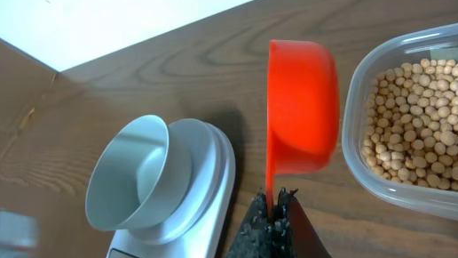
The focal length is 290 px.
Q: I need the width of the bowl @ (139, 181).
A: 4 in wide.
Q: Work out whether the bowl @ (139, 181) or the white scale @ (165, 252) is the more distant one.
A: Probably the bowl.
